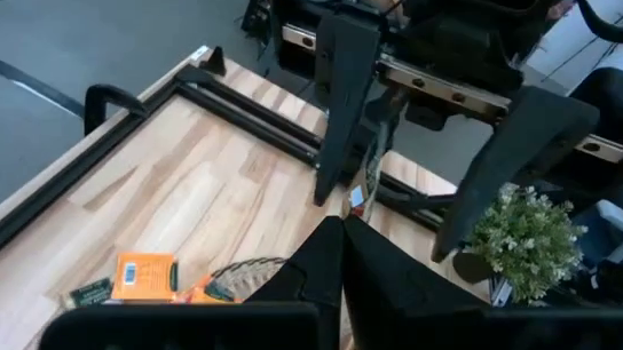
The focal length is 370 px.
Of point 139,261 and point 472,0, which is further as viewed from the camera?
point 139,261

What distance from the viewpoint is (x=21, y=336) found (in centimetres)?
38.5

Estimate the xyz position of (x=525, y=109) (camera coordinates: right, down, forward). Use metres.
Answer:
(0.086, -0.027, 0.149)

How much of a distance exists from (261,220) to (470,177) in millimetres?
490

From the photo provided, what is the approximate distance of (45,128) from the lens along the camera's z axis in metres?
1.491

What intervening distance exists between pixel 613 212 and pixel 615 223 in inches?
1.69

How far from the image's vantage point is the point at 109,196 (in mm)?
525

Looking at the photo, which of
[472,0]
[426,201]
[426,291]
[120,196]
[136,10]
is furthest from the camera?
[136,10]

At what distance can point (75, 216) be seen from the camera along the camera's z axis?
1.596 feet

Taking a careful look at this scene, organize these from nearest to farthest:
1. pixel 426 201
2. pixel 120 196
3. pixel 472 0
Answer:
pixel 472 0
pixel 120 196
pixel 426 201

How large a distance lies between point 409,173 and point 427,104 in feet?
2.231

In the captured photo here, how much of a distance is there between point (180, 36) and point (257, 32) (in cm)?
52.9

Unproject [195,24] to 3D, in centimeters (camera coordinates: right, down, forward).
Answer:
(-76.7, -99.5, 242.0)

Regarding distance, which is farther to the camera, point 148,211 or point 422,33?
point 148,211

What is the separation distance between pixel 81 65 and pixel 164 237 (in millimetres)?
1681

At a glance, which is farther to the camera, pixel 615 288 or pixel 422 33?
pixel 615 288

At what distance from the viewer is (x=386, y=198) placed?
74.9 cm

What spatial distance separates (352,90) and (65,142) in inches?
66.24

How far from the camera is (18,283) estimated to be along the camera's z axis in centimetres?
41.3

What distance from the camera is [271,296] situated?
0.062 m

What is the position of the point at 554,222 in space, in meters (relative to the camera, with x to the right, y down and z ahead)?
(0.386, 0.075, 0.587)

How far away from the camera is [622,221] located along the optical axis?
129.6cm

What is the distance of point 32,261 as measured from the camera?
0.432 m
